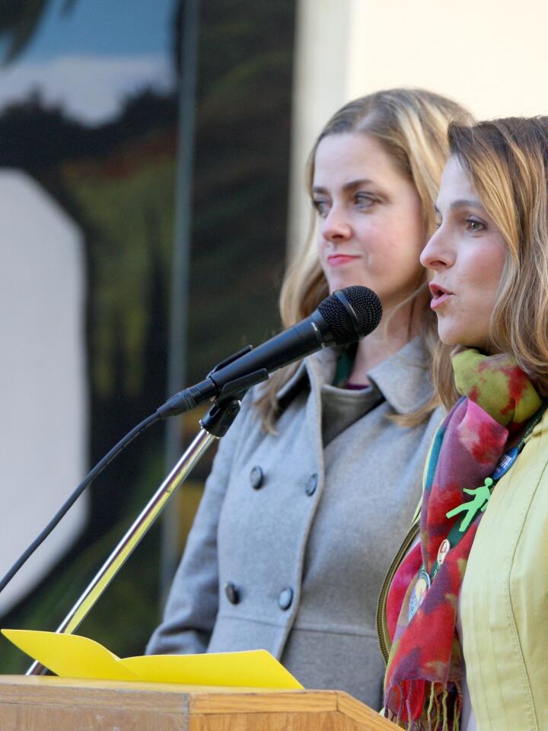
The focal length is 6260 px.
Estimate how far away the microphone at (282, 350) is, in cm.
556.9
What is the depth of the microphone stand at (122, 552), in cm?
557.2
